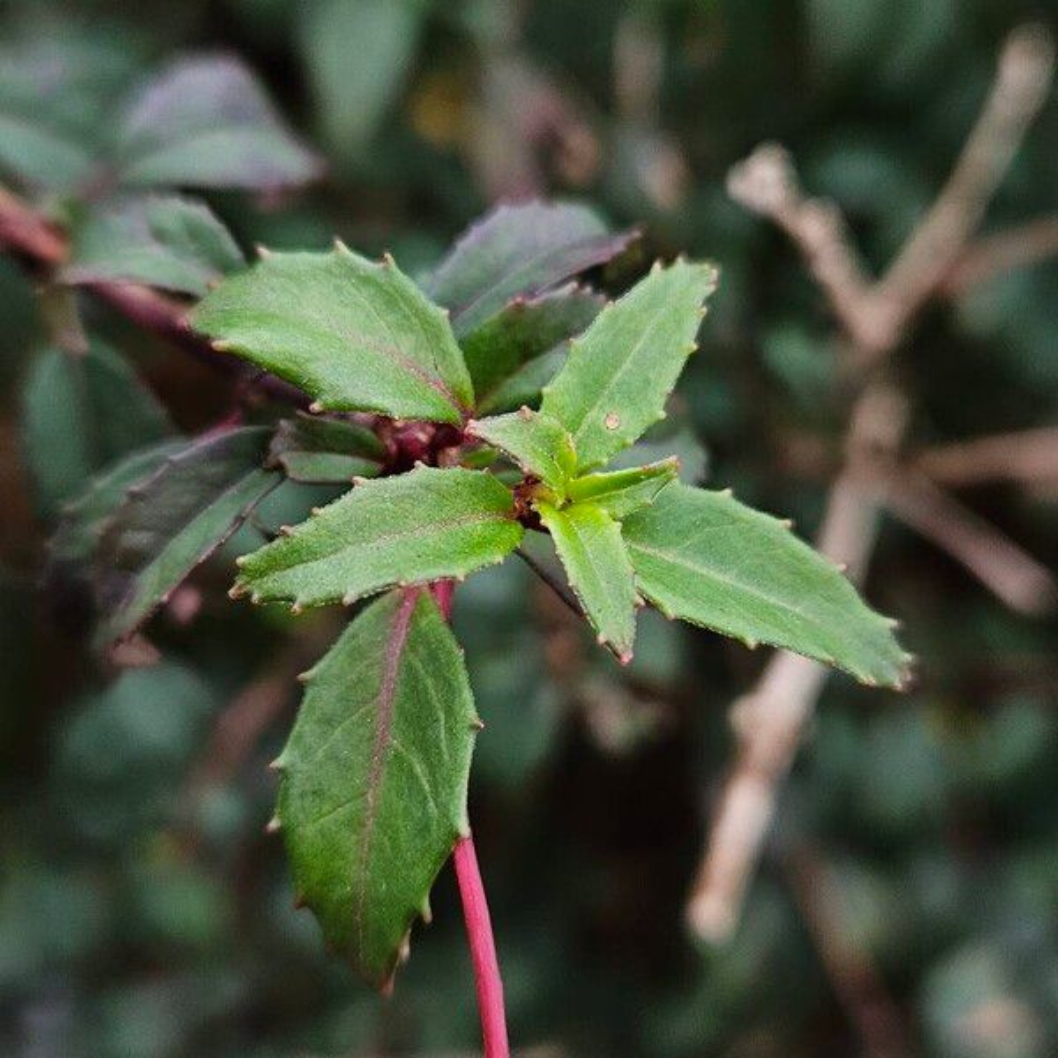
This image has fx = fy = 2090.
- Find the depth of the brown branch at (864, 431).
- Approximately 17.8 inches.
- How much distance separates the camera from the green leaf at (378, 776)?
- Looks like 8.8 inches.
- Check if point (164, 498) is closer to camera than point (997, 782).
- Yes.
